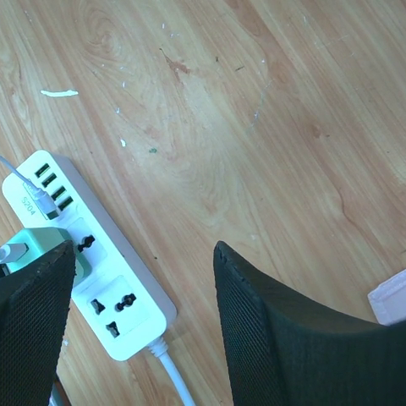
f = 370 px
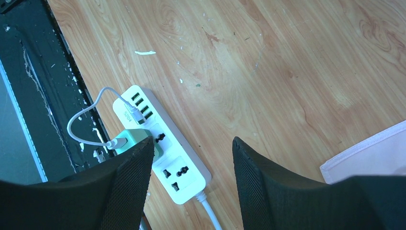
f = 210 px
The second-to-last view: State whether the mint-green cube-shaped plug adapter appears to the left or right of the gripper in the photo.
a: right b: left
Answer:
b
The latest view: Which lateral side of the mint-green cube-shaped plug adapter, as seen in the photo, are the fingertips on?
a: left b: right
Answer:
b
